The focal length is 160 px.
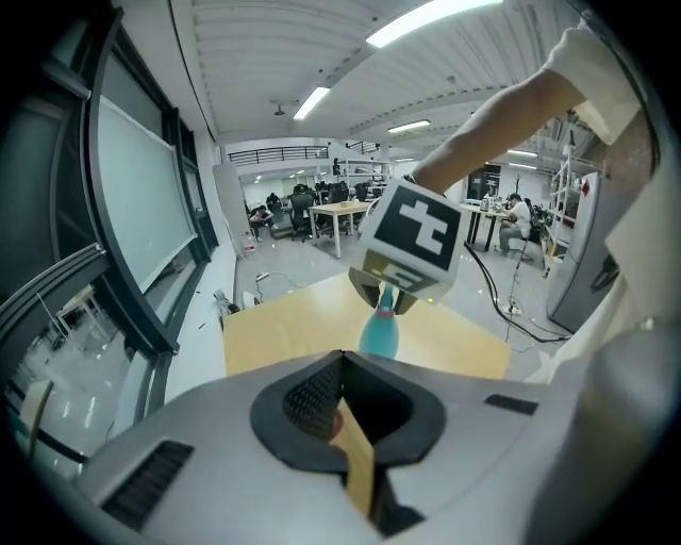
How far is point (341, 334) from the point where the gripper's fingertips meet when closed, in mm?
305

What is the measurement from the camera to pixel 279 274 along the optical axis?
7.643 feet

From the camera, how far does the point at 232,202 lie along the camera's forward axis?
2.668m

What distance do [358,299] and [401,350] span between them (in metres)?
0.218

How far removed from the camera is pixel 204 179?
7.419 ft

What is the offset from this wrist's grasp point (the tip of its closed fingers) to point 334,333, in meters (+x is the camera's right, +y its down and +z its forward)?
(-0.019, 0.108, 0.290)

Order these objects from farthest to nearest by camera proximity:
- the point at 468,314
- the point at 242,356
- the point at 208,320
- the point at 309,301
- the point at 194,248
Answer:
1. the point at 194,248
2. the point at 468,314
3. the point at 208,320
4. the point at 309,301
5. the point at 242,356

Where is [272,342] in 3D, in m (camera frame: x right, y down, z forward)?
(-0.171, 0.183, 0.379)

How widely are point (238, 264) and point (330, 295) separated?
9.606 feet

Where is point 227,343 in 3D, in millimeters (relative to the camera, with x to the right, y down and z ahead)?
(-310, 199, 371)

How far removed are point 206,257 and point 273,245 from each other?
1633 mm

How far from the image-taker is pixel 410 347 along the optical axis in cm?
34.3

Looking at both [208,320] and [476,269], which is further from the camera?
[476,269]

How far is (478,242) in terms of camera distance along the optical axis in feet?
9.242

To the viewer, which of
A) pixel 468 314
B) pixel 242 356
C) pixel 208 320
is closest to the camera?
pixel 242 356

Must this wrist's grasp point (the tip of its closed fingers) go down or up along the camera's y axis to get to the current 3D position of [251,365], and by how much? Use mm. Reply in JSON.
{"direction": "down", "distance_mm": 167}

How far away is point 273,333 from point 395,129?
494.6 centimetres

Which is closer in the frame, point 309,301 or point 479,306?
point 309,301

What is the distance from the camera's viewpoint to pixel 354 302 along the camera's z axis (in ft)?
1.654

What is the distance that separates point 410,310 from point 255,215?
15.039ft

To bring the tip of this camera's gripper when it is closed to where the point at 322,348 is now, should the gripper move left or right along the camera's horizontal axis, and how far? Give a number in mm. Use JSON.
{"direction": "left", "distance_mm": 46}

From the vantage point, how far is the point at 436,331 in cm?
37.2

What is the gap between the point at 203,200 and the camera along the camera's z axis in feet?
7.799

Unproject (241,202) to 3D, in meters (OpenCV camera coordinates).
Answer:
(-1.950, -1.377, 2.764)

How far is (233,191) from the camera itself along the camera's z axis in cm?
259.8

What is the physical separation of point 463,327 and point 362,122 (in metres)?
5.228

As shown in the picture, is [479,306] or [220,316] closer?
[220,316]
